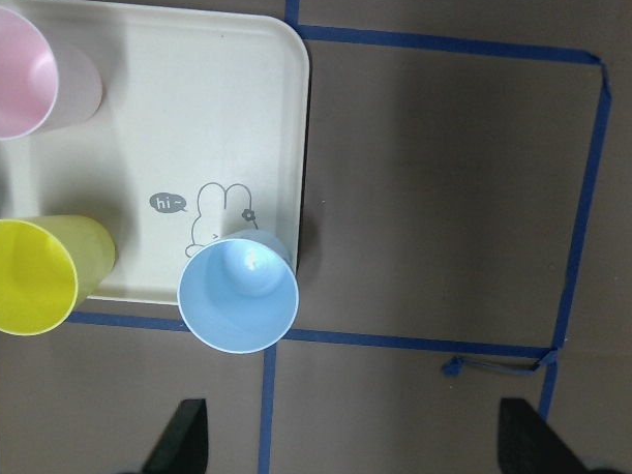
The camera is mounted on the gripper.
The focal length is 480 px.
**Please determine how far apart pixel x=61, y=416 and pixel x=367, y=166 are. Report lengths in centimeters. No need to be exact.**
34

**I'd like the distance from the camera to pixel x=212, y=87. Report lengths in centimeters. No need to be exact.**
36

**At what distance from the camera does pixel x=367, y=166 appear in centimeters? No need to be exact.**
37

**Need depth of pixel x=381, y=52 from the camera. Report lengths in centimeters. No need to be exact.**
35

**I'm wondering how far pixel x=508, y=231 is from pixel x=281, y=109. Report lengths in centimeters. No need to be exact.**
20

